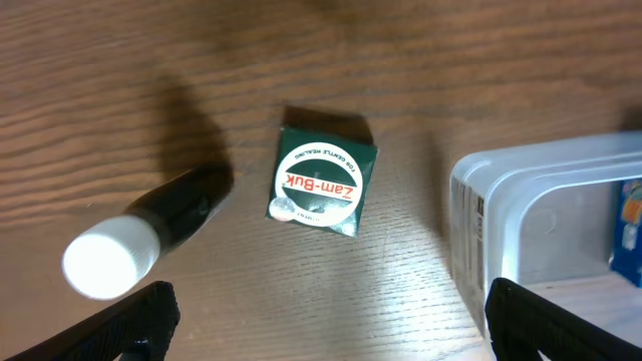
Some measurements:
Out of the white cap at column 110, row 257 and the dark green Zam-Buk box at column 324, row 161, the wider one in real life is the dark green Zam-Buk box.
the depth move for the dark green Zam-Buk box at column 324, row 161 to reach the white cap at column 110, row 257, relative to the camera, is closer
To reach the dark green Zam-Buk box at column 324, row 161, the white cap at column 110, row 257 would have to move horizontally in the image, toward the right.
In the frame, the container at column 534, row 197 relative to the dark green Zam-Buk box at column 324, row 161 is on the right.
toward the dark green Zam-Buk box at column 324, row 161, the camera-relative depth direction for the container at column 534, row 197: farther
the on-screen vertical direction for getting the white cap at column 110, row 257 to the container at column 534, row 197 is up
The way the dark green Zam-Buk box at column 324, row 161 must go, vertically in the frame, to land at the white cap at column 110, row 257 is down.
